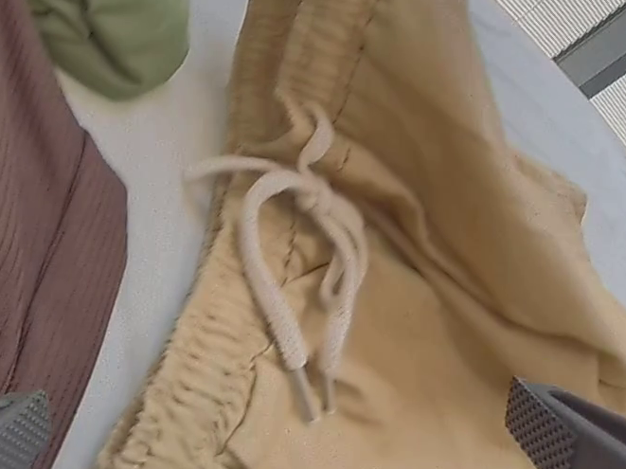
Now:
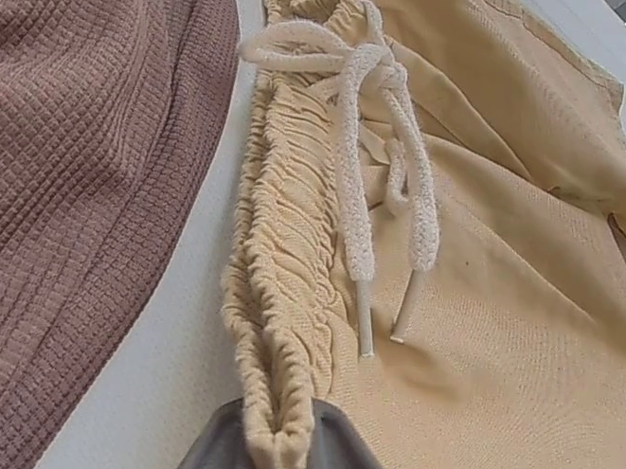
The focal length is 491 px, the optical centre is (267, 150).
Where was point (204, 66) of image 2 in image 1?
[65, 302]
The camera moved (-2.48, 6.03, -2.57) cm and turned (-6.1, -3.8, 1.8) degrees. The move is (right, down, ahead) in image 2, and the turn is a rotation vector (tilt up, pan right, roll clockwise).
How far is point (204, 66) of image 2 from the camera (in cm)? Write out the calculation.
Same point in image 1: (65, 302)
Lens distortion: too large to triangulate
Estimated depth ≈ 16.3 cm
